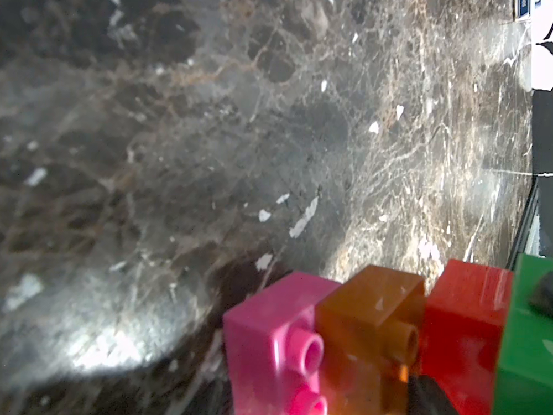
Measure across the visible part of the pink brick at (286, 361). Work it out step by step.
True size: about 2.4 cm
Edges: (226, 356), (319, 365)
Size in the image = sqrt((319 - 226)^2 + (365 - 356)^2) = 93 px
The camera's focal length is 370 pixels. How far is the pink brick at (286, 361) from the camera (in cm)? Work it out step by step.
Distance = focal length * true size / size in the image = 370 * 2.4 / 93 = 9.5 cm
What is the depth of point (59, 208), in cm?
6.9
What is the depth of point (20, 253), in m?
0.064
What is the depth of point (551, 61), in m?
0.597
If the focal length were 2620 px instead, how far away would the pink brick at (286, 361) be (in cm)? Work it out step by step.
Distance = focal length * true size / size in the image = 2620 * 2.4 / 93 = 67.6 cm
